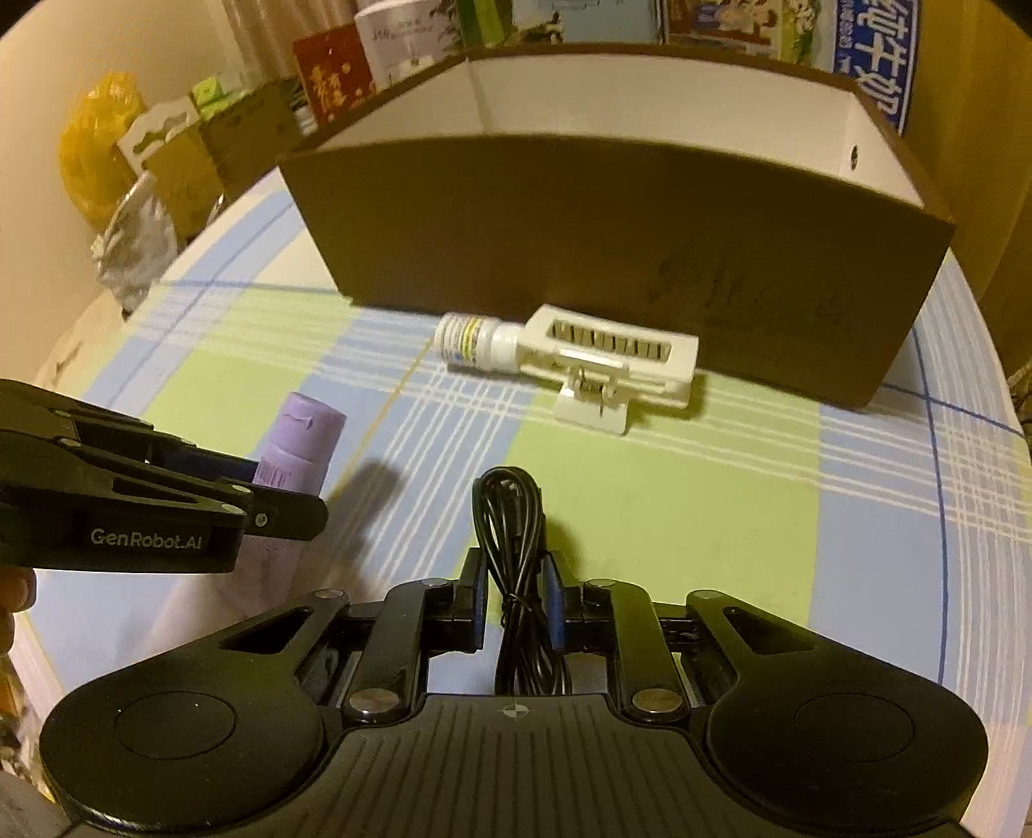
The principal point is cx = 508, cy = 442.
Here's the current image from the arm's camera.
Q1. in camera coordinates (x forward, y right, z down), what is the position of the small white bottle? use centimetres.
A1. (24.2, -2.0, -5.3)

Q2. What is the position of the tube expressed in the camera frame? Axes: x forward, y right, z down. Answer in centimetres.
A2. (18.1, -8.6, 0.0)

